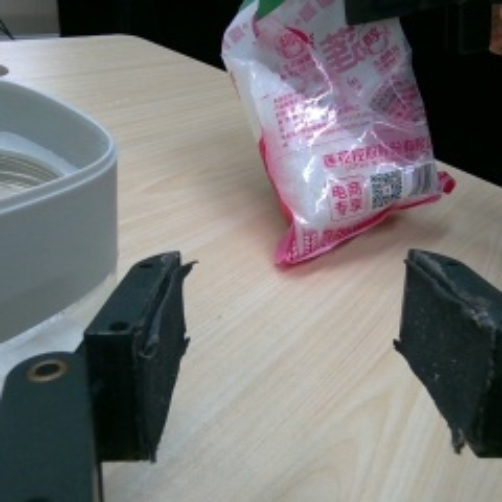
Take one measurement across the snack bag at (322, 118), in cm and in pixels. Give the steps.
Actual size: about 11.3 cm
Endpoints: (255, 136), (419, 93)
Size in pixels = sqrt((419 - 255)^2 + (136 - 93)^2) = 170 px
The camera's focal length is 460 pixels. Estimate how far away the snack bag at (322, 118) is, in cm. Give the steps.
Distance from the camera = focal length * actual size / size in pixels = 460 * 11.3 / 170 = 30.6 cm
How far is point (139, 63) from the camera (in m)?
0.528
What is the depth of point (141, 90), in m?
0.457
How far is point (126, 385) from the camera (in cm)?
7.1
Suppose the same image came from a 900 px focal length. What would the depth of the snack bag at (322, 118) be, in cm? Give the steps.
Distance from the camera = focal length * actual size / size in pixels = 900 * 11.3 / 170 = 59.8 cm
